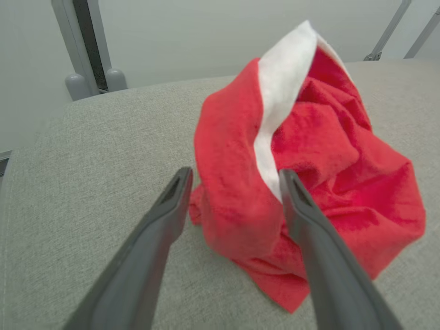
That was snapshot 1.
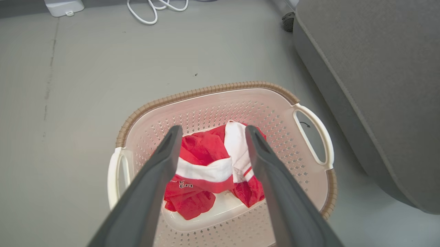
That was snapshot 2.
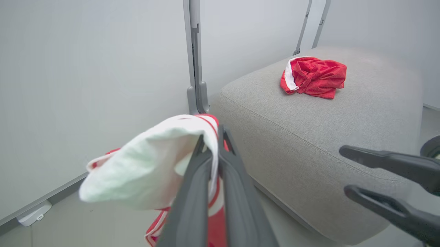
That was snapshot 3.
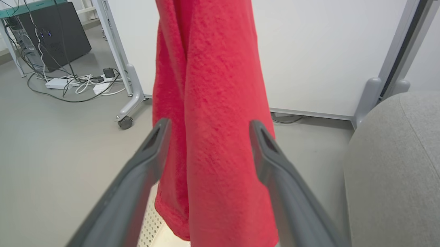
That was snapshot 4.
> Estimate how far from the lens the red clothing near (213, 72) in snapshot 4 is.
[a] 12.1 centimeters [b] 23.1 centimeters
[a] 12.1 centimeters
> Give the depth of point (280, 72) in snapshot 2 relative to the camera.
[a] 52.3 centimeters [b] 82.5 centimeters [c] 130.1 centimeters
[a] 52.3 centimeters
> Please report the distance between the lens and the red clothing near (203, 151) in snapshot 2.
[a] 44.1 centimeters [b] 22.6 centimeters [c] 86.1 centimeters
[b] 22.6 centimeters
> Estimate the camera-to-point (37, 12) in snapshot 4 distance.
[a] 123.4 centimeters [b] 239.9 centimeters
[a] 123.4 centimeters
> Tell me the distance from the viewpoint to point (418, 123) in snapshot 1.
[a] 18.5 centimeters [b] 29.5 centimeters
[b] 29.5 centimeters
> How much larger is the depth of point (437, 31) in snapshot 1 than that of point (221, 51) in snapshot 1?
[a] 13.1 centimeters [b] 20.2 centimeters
[a] 13.1 centimeters
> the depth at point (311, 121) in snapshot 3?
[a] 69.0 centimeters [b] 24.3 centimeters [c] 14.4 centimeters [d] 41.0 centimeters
[d] 41.0 centimeters
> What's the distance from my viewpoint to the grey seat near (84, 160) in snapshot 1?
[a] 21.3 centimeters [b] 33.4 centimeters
[a] 21.3 centimeters
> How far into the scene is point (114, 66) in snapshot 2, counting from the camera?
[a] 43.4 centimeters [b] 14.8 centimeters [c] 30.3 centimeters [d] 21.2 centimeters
[a] 43.4 centimeters
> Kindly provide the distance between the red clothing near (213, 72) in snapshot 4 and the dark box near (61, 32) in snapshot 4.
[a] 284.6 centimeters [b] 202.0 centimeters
[b] 202.0 centimeters
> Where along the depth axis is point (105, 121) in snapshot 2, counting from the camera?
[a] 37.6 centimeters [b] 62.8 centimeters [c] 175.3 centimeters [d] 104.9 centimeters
[a] 37.6 centimeters
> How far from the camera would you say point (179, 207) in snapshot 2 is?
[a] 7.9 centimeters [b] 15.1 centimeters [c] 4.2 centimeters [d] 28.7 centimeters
[d] 28.7 centimeters
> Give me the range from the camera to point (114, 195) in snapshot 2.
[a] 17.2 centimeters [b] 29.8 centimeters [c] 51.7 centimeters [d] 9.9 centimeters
[a] 17.2 centimeters
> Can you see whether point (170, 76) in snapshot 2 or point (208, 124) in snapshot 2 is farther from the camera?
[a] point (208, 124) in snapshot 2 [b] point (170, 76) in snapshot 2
[b] point (170, 76) in snapshot 2
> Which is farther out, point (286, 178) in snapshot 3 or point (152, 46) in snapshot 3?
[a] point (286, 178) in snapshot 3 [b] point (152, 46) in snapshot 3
[b] point (152, 46) in snapshot 3
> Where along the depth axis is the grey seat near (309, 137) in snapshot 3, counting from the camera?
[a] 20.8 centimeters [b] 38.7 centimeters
[b] 38.7 centimeters
